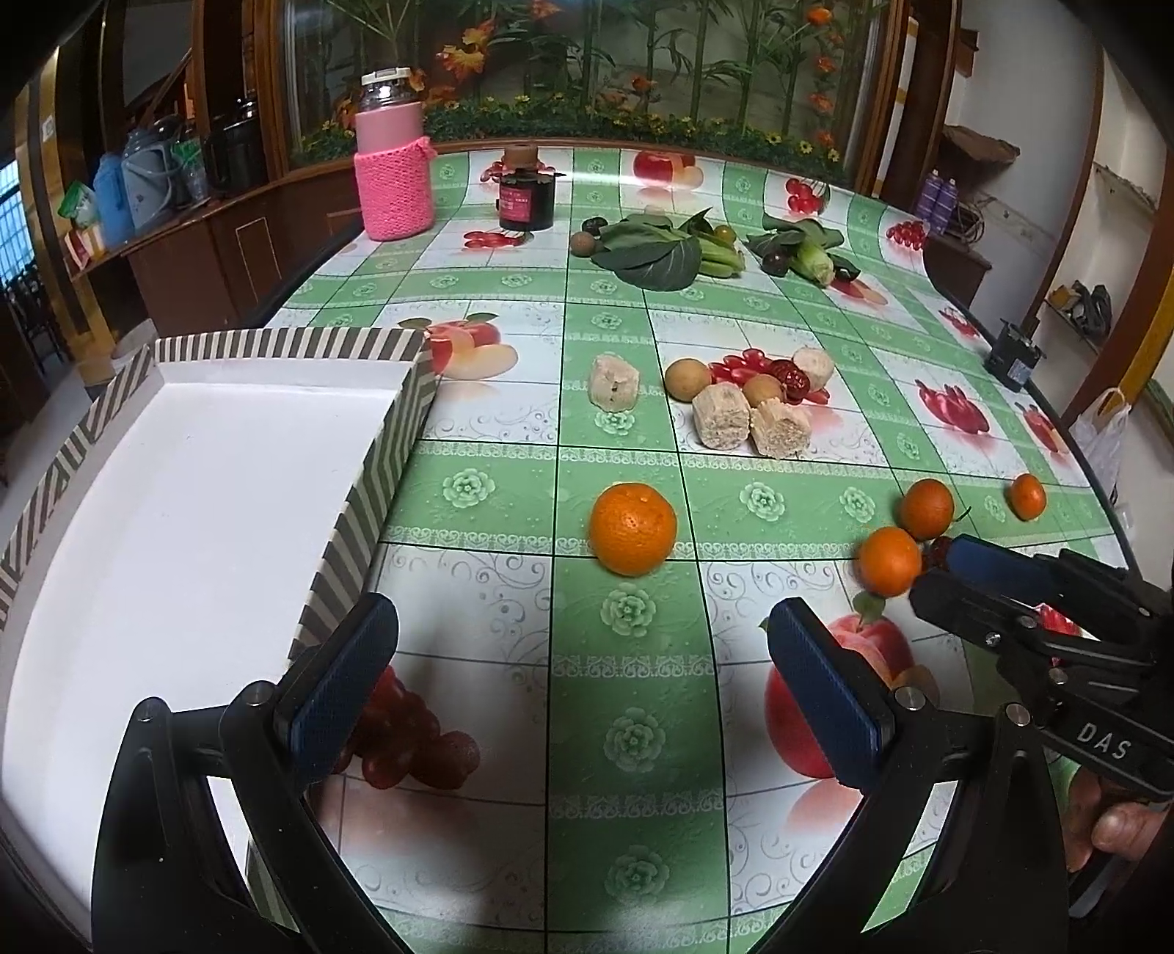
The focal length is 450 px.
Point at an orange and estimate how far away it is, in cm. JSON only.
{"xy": [633, 521], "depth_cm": 15.4}
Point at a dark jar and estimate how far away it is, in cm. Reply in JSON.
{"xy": [527, 190], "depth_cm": 37.4}
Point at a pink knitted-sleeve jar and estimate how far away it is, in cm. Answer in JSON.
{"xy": [393, 177], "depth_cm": 33.6}
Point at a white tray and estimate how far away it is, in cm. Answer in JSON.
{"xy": [221, 425], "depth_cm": 19.5}
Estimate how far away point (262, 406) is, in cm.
20.8
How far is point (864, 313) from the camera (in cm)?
36.2
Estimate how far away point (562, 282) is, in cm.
32.7
